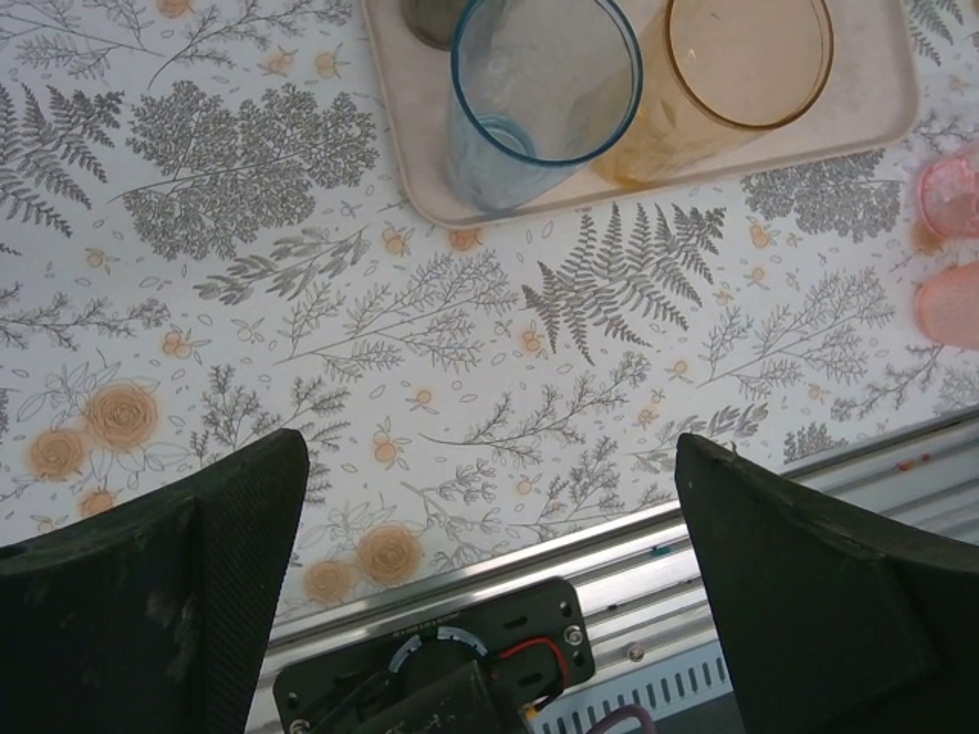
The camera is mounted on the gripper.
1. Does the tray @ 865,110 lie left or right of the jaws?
right
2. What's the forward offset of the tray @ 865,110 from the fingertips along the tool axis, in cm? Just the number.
34.4
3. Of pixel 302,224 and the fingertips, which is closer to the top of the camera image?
pixel 302,224
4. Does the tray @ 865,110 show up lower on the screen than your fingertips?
no
